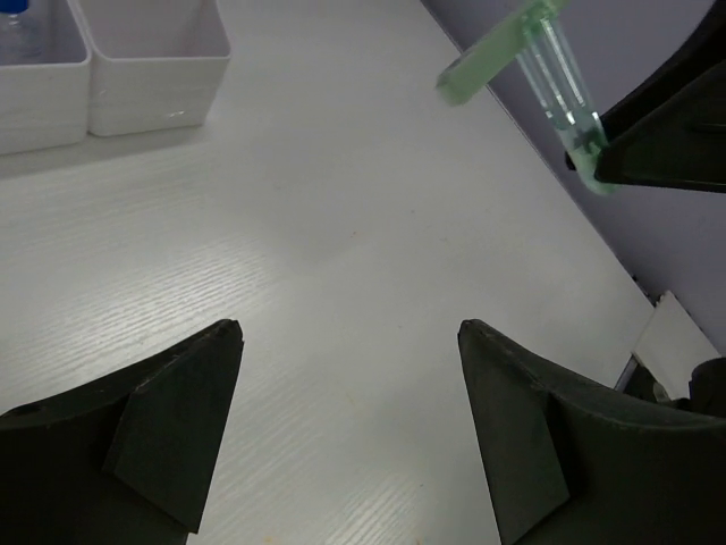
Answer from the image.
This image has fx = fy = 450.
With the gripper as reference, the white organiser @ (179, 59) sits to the left.
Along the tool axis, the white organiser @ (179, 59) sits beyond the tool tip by 20.6 cm.
